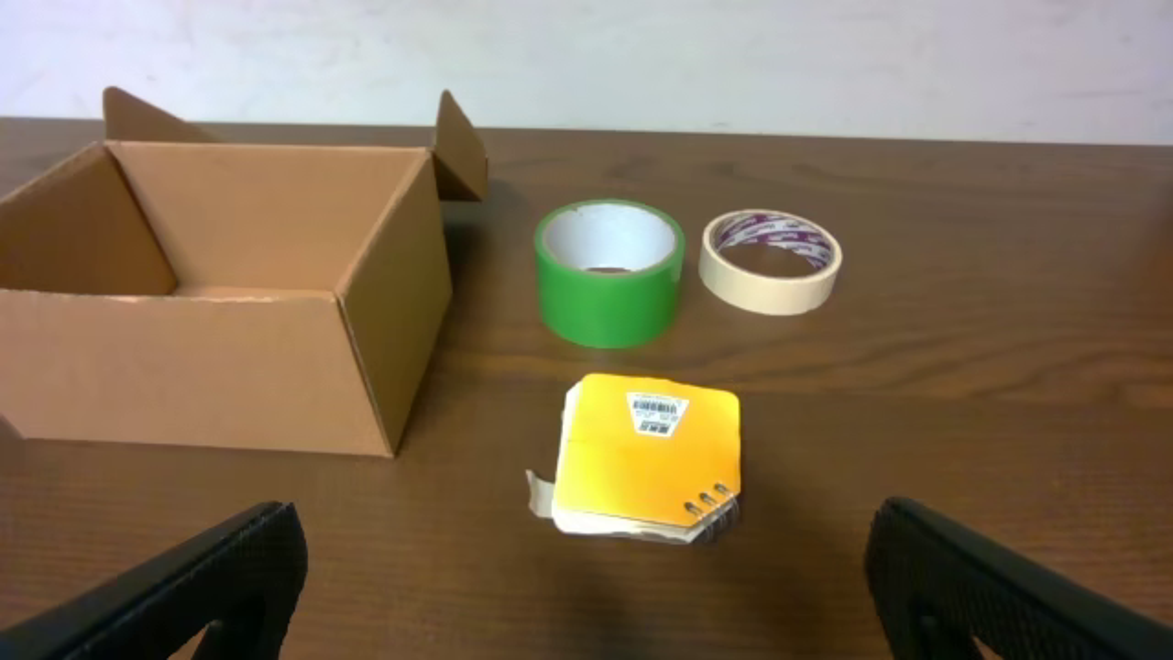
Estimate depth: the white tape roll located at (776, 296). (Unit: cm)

37.0 cm

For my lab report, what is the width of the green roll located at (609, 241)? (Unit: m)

0.082 m

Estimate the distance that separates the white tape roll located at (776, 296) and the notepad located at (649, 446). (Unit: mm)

150 mm

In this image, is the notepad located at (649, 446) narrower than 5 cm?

nope

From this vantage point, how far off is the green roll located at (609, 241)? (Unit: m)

0.398 m

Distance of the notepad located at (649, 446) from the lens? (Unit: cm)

27.5 cm

